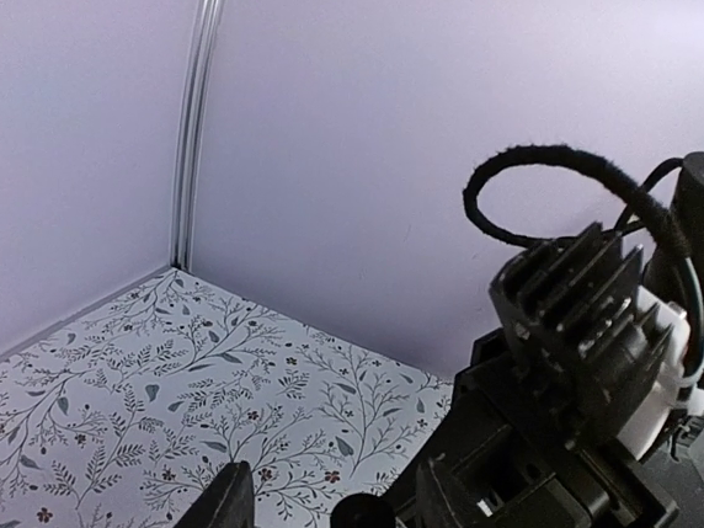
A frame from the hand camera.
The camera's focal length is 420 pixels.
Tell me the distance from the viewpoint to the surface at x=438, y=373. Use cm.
70.2 cm, roughly.
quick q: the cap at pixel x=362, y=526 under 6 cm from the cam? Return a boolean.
False
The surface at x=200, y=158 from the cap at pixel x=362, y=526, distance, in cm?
My estimate is 74.8 cm.
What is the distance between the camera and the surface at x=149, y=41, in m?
Its depth is about 0.539 m.
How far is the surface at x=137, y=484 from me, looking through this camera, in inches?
Maybe 13.8 in.
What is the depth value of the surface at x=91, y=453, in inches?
It's about 14.2 in away.
